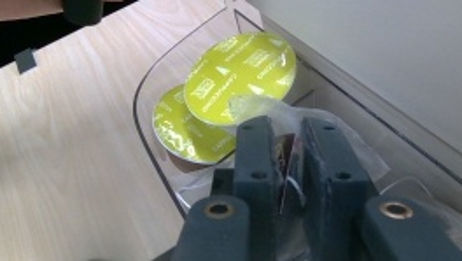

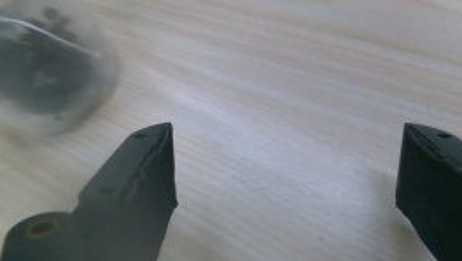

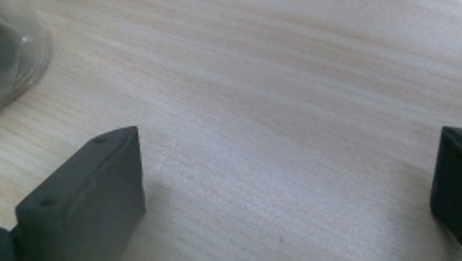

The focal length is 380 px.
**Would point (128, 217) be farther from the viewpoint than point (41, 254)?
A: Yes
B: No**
A

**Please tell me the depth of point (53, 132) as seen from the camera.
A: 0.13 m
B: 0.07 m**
A

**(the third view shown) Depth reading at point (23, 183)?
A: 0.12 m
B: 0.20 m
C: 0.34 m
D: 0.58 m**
A

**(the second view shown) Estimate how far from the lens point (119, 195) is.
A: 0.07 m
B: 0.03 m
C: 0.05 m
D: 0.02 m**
A

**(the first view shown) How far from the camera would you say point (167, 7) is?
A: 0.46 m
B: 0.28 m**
A

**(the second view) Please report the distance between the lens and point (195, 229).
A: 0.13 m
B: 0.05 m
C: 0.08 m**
A

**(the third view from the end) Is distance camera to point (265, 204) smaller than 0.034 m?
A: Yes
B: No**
B

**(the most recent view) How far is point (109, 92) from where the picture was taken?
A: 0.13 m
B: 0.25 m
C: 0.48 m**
A

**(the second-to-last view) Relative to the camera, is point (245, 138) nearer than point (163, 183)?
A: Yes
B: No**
B

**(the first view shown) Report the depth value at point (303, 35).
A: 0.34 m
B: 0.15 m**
B

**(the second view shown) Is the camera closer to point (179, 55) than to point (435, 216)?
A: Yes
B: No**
B

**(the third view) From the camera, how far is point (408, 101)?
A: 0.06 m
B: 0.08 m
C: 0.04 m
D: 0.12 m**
D

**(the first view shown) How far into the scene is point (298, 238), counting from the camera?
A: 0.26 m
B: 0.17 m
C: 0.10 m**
C

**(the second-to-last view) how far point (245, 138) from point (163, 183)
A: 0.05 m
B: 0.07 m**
A

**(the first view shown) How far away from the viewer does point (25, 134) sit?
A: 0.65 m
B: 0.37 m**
B

